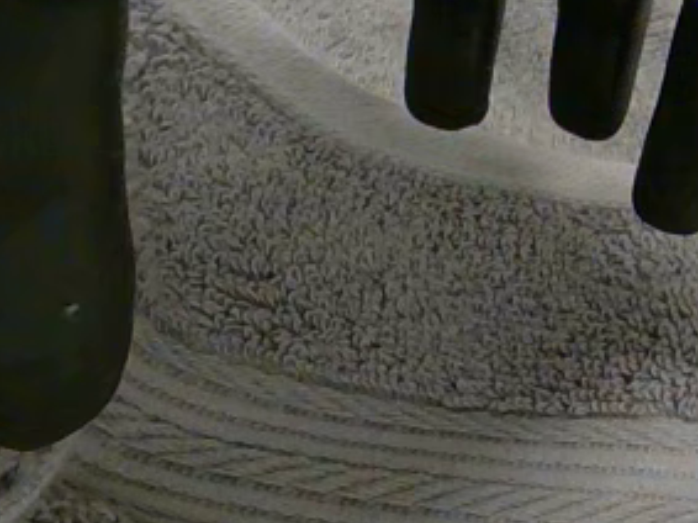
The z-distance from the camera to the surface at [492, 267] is 0.17 meters.
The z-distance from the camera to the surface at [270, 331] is 0.15 meters.
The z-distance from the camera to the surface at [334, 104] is 0.18 meters.
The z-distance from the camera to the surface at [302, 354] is 0.15 meters.
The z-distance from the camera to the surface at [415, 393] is 0.16 meters.
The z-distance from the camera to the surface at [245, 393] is 0.15 meters.
